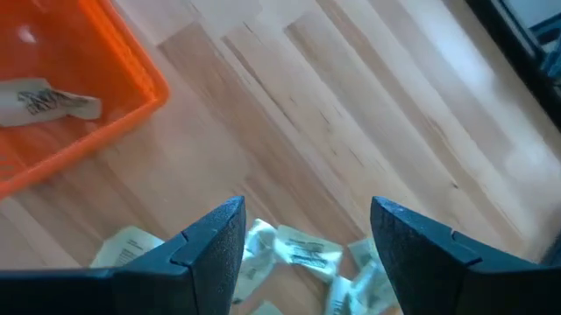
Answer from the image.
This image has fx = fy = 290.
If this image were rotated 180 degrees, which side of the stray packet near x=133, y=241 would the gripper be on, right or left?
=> left
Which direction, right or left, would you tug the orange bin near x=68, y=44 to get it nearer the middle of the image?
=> right
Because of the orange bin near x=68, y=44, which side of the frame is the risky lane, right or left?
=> left
